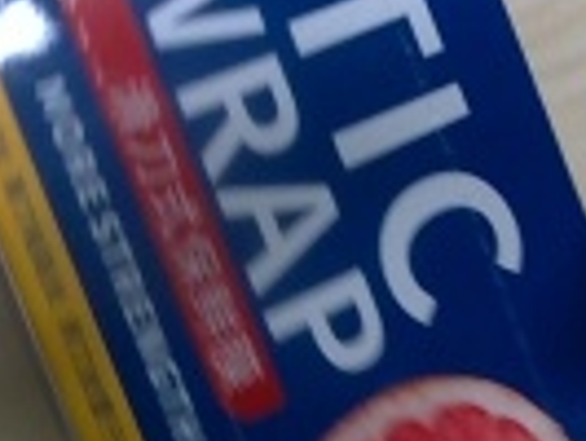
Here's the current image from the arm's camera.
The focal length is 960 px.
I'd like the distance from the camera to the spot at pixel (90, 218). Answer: Roughly 9.5 cm.
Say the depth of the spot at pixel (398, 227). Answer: It's about 10.4 cm away.
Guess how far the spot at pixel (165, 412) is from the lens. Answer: 9.8 cm.
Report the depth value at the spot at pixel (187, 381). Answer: It's 9.8 cm away.
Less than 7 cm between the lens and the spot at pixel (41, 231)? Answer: no
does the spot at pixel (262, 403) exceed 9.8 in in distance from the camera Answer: no
